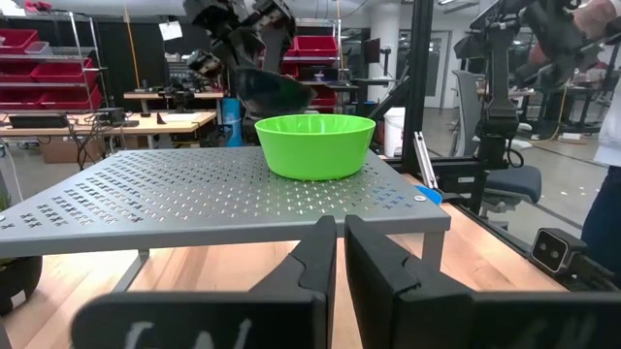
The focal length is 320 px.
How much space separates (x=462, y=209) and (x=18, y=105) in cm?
483.0

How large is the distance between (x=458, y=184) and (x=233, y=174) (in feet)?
2.305

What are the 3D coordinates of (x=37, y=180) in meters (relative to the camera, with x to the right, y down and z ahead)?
(-2.645, 0.028, 2.979)

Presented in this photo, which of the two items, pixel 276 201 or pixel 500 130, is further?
pixel 500 130

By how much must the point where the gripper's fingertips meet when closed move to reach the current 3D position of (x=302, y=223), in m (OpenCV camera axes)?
(-0.017, 0.011, 0.098)

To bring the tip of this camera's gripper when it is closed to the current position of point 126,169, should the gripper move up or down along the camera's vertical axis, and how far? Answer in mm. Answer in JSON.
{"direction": "up", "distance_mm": 28}

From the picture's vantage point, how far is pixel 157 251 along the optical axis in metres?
0.459

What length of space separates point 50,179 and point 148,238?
12.243 feet

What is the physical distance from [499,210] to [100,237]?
2.054 meters

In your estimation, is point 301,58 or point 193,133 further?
point 301,58

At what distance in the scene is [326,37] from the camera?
383.1 centimetres

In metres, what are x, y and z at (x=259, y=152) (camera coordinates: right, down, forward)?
(-0.066, -0.031, 0.388)

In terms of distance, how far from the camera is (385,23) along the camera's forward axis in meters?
3.922

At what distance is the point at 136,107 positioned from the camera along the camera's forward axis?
3.787 m

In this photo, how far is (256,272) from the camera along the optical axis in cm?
41.3

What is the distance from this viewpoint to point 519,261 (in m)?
0.433

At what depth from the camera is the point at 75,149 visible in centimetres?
344.6

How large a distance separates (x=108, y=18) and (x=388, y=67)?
370.6cm

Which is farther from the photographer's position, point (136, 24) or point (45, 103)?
point (136, 24)

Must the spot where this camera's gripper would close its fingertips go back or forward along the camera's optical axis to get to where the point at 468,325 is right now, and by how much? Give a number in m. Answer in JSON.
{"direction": "back", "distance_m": 0.072}

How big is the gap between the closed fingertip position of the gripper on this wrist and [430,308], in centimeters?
6.1

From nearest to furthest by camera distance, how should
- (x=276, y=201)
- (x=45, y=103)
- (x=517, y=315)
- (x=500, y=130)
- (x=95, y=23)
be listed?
1. (x=517, y=315)
2. (x=276, y=201)
3. (x=500, y=130)
4. (x=45, y=103)
5. (x=95, y=23)

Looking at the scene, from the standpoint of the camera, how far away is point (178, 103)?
315.4cm

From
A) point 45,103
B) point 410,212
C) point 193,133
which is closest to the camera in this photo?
point 410,212

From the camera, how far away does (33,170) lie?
326.5 centimetres

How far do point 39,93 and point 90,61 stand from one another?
668 millimetres

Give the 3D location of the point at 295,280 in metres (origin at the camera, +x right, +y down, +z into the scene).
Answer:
(-0.004, 0.021, 0.063)
